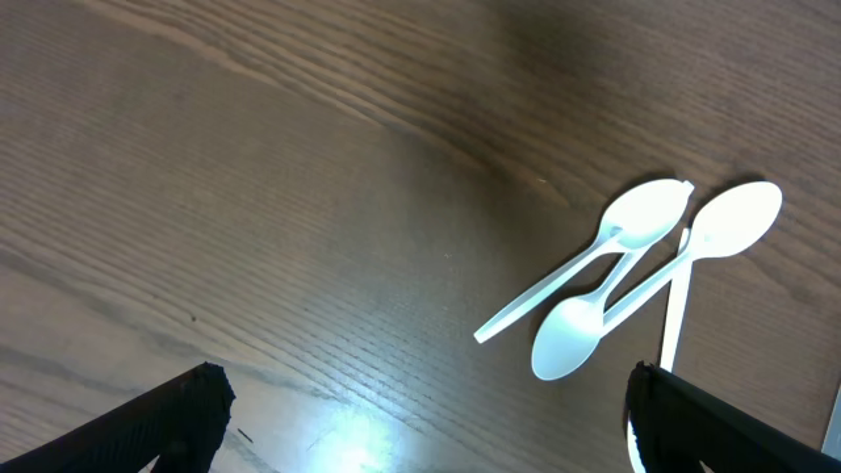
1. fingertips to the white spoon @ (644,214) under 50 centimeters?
Yes.
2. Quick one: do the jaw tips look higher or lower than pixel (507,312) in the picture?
Lower.
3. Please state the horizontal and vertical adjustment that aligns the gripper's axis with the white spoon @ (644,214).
15.0 centimeters right / 4.1 centimeters down.
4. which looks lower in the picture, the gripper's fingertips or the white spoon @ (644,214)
The gripper's fingertips.
